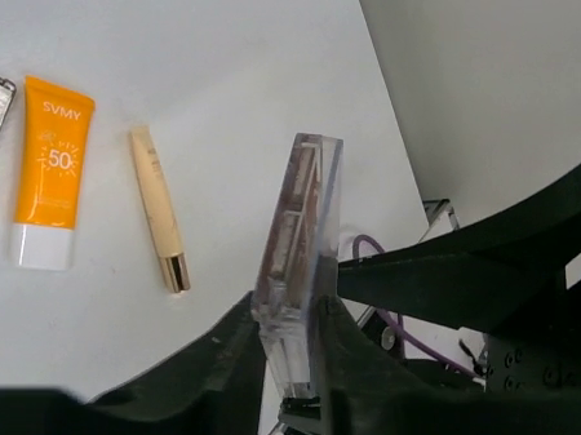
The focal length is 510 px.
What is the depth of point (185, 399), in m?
0.072
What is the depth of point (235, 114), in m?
0.432
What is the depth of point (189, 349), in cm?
9.9
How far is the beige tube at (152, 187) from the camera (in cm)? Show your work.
Physical size ≈ 12.3 cm
Edge pixels: (137, 127), (180, 291)
Size in the image = √((180 − 137)² + (291 − 127)²) = 170 px
Distance from the camera = focal length × physical size / size in the image = 510 × 12.3 / 170 = 36.9 cm
